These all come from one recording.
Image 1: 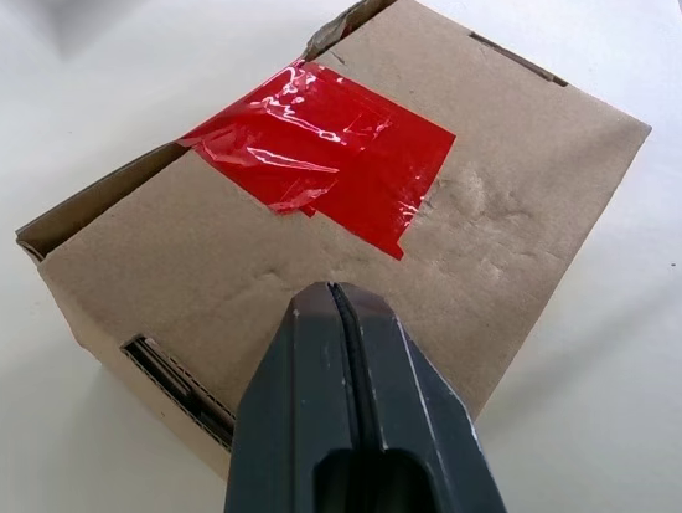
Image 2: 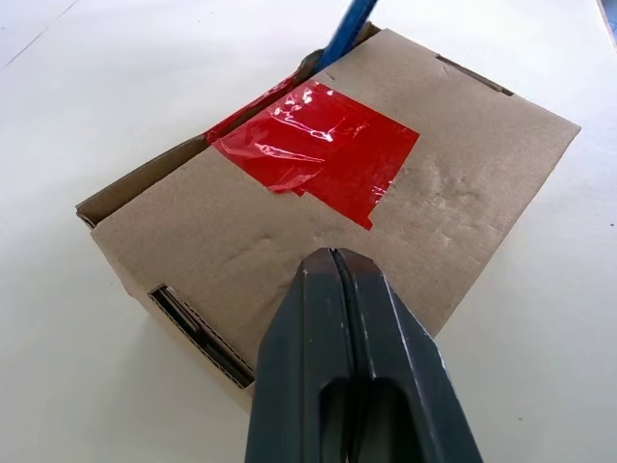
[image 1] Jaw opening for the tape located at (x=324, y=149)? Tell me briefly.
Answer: Roughly 5.6 cm.
